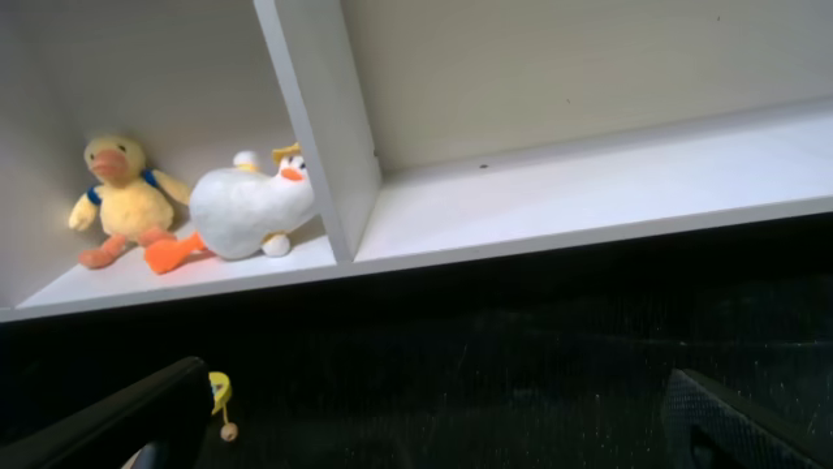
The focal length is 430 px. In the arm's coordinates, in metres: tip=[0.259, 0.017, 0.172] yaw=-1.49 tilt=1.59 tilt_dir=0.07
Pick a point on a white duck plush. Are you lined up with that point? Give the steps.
White duck plush: at (250, 206)
Going straight down, the gripper lands: below the picture
Error right in the picture ≈ -0.143 m
Error up in the picture ≈ 0.240 m
Picture right, in the arm's axes = (cos(yaw), sin(yaw)) = (cos(-1.49), sin(-1.49)) = (0.081, -0.997)
Picture up, in the arm's axes = (-sin(yaw), cos(yaw)) = (0.997, 0.081)
Move = error right * picture right + error up * picture up = -0.143 * (0.081, -0.997) + 0.240 * (0.997, 0.081) = (0.228, 0.162) m
Target = tip + move = (0.259, 0.017) + (0.228, 0.162) = (0.487, 0.179) m
Distance to move = sqrt(0.228^2 + 0.162^2) = 0.280 m
Lined up (within 0.02 m)? 0.280 >= 0.02, so no
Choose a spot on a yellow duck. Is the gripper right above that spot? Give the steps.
Yellow duck: at (137, 210)
Going straight down, the gripper lands: below the picture
Error right in the picture ≈ -0.300 m
Error up in the picture ≈ 0.320 m
Picture right, in the arm's axes = (cos(yaw), sin(yaw)) = (cos(-1.49), sin(-1.49)) = (0.081, -0.997)
Picture up, in the arm's axes = (-sin(yaw), cos(yaw)) = (0.997, 0.081)
Move = error right * picture right + error up * picture up = -0.300 * (0.081, -0.997) + 0.320 * (0.997, 0.081) = (0.295, 0.325) m
Target = tip + move = (0.259, 0.017) + (0.295, 0.325) = (0.554, 0.342) m
Distance to move = sqrt(0.295^2 + 0.325^2) = 0.439 m
Lined up (within 0.02 m)? 0.439 >= 0.02, so no
